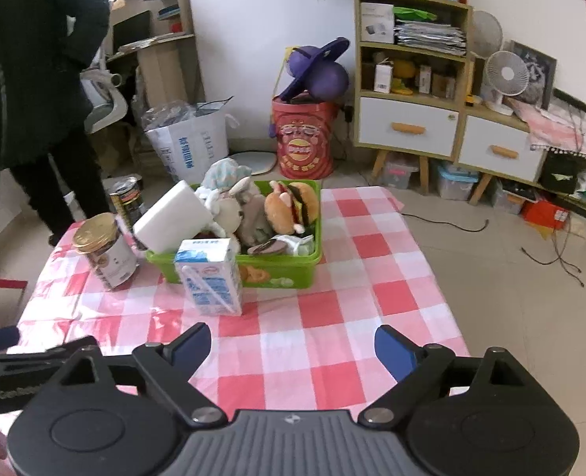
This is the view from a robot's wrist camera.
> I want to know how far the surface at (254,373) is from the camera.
312 mm
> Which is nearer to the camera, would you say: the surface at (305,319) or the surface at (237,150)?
The surface at (305,319)
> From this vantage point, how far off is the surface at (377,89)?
905 mm
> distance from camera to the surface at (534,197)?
897 mm
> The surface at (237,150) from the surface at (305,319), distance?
1307 mm
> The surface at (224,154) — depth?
1281 mm
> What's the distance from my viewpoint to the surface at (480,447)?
36 mm
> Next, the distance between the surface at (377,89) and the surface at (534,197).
775 mm
